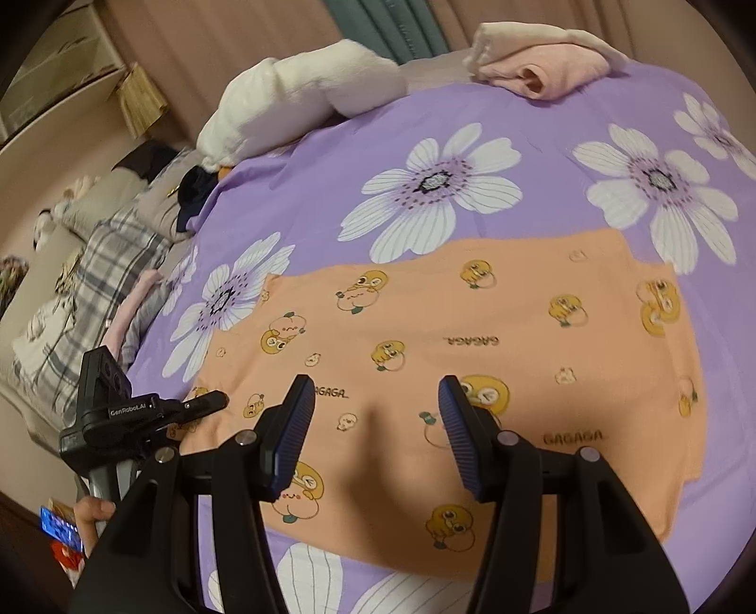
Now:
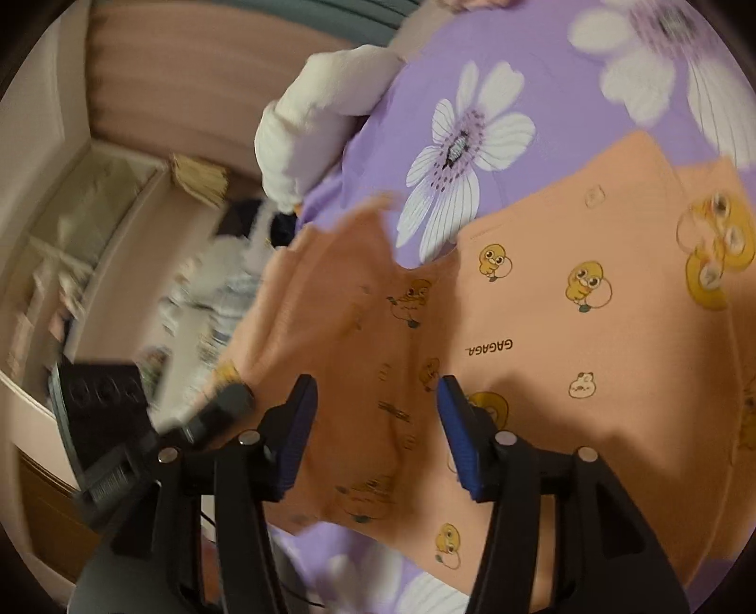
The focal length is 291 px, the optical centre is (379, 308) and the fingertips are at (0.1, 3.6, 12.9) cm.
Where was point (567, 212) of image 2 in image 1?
[553, 259]
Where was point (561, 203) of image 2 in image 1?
[548, 251]
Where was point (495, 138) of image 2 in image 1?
[479, 188]
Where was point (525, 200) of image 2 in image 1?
[515, 240]
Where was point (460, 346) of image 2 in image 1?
[436, 335]
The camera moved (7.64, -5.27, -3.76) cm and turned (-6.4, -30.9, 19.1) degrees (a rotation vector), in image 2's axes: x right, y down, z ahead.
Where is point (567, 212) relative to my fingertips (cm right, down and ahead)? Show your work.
Same point in image 1: (553, 259)
Lens distortion: large, but it mostly cancels out here
With the camera's turn undone = (553, 259) rotated by (6.4, 30.9, -19.1) degrees = (870, 29)
Parallax in x = 870 - 567 = 303 px
Pixels from centre = 870 - 379 = 491 px
Depth = (focal length · move right - pixels from centre · move ahead) / parallax = (291 · 7.64 - 491 · (-3.76)) / 303 = (2223.24 - (-1846.16)) / 303 = 4069.4 / 303 = 13.4 cm
Right of the camera ≈ 10.8 cm
Down from the camera ≈ -5.5 cm
Offset = (right, down, depth) - fingertips = (10.8, -5.5, 13.4) - (0.1, 3.6, 12.9) = (10.7, -9.1, 0.5) cm
Between the fingers? no
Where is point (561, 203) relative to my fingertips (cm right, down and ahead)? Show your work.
Same point in image 1: (548, 251)
Lens distortion: large, but it mostly cancels out here
With the camera's turn undone = (548, 251) rotated by (6.4, 30.9, -19.1) degrees = (850, 22)
Parallax in x = 850 - 561 = 289 px
Pixels from centre = 850 - 379 = 471 px
Depth = (focal length · move right - pixels from centre · move ahead) / parallax = (291 · 7.64 - 471 · (-3.76)) / 289 = (2223.24 - (-1770.96)) / 289 = 3994.2 / 289 = 13.8 cm
Right of the camera ≈ 10.7 cm
Down from the camera ≈ -6.2 cm
Offset = (right, down, depth) - fingertips = (10.7, -6.2, 13.8) - (0.1, 3.6, 12.9) = (10.6, -9.8, 0.9) cm
Between the fingers? no
